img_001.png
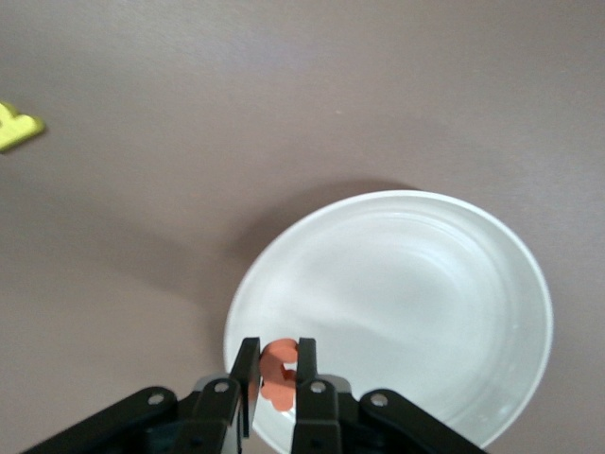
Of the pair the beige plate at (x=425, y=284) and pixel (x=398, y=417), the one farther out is the beige plate at (x=425, y=284).
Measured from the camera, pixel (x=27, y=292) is 0.231 m away.
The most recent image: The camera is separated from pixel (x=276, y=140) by 0.214 m.
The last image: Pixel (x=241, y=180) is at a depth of 0.219 m.
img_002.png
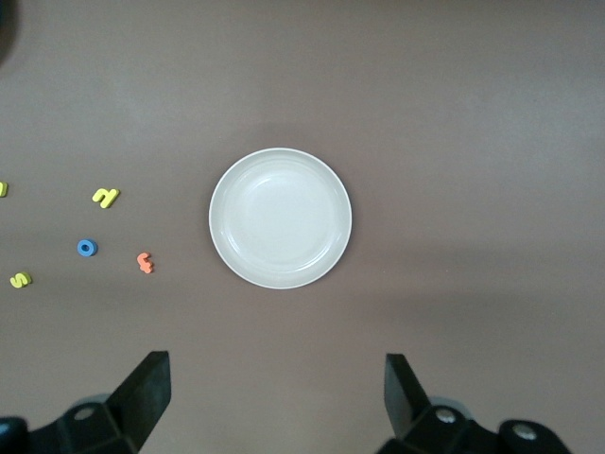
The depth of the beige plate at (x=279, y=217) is 0.529 m.
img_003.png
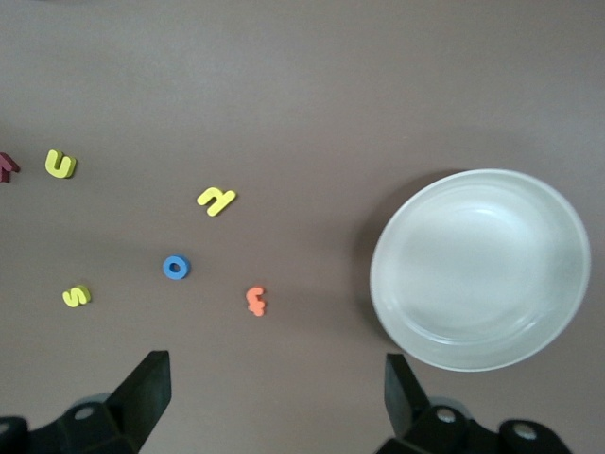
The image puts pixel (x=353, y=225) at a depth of 0.361 m.
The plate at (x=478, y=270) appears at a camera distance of 0.357 m.
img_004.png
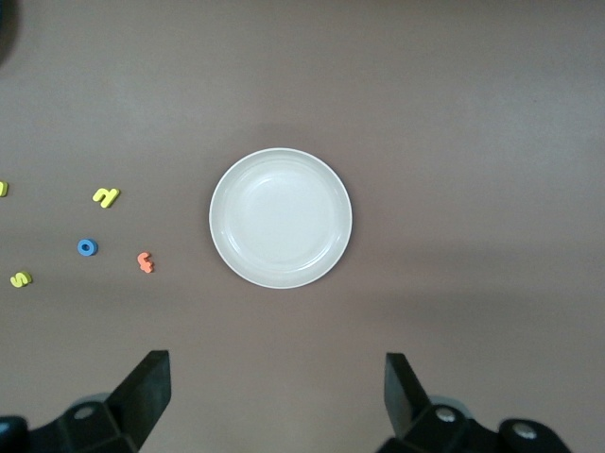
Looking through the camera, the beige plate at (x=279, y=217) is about 0.529 m away.
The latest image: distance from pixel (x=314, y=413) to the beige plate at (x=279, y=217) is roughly 0.324 m
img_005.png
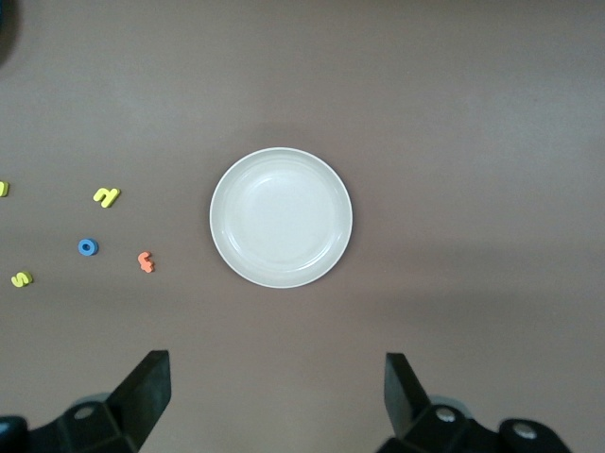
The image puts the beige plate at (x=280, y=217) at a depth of 0.529 m.
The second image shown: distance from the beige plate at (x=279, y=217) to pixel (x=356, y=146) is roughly 0.149 m
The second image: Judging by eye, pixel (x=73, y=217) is 0.539 m from the camera.
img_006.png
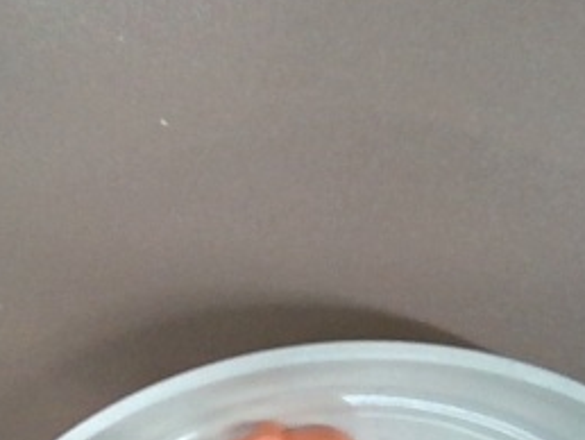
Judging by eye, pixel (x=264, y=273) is 0.188 m from the camera.
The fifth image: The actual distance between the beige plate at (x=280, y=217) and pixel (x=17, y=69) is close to 0.421 m.
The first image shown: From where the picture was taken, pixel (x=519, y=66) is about 0.209 m away.
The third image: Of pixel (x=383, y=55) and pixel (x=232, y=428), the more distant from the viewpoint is pixel (x=232, y=428).
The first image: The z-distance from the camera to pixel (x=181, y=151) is 0.214 m.
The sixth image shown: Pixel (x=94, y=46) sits 0.183 m from the camera.
